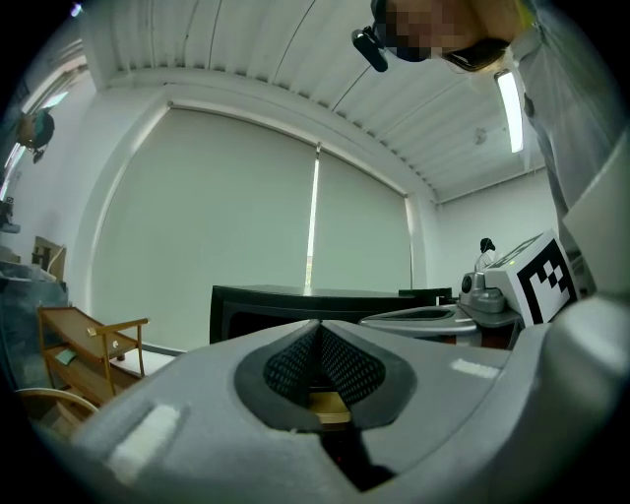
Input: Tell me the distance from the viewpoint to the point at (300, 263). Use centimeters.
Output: 121.7
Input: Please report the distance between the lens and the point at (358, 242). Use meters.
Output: 1.562
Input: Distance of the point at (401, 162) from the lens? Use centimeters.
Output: 188.0
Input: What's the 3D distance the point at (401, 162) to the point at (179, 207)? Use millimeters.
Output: 2706
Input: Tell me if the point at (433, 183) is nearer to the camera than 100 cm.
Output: no
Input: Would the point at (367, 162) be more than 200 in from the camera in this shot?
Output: no
